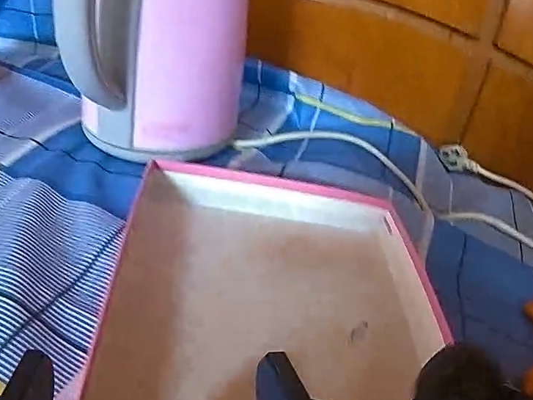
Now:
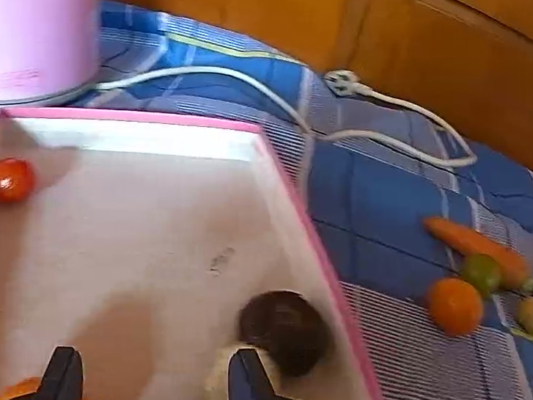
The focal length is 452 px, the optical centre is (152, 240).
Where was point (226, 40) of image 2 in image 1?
[349, 105]
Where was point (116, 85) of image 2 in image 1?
[251, 144]
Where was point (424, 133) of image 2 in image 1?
[526, 215]
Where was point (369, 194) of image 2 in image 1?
[478, 275]
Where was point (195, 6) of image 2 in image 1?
[321, 68]
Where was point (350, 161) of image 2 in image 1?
[462, 241]
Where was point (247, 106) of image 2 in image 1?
[372, 178]
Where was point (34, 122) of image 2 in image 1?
[185, 178]
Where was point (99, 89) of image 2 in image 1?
[236, 147]
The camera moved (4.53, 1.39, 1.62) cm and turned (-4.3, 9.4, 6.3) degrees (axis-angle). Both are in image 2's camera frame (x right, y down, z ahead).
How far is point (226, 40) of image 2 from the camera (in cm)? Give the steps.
Same point in image 1: (349, 105)
Lens distortion: too large to triangulate
Depth by eye ≈ 47.4 cm
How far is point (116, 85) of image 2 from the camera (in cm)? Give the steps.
Same point in image 1: (251, 144)
Lens distortion: too large to triangulate
Depth by eye ≈ 39.4 cm
